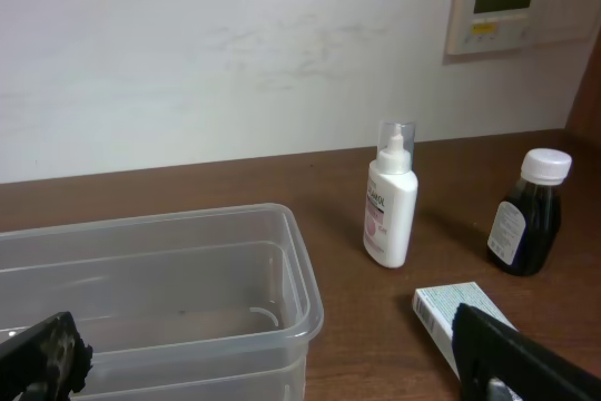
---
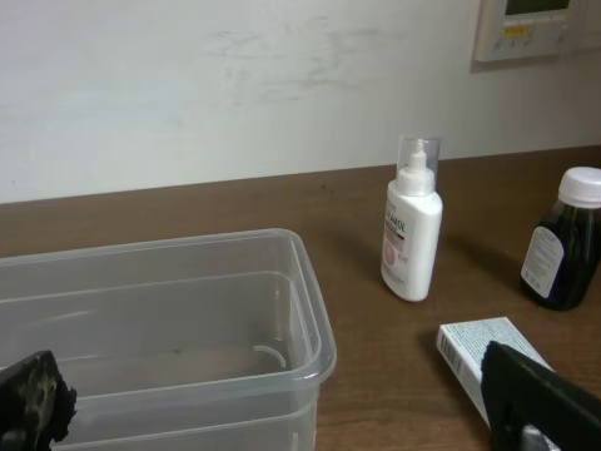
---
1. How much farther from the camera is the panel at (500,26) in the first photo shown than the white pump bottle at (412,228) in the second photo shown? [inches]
8.4 inches.
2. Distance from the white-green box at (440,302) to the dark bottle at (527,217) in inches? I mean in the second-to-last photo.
4.5 inches.
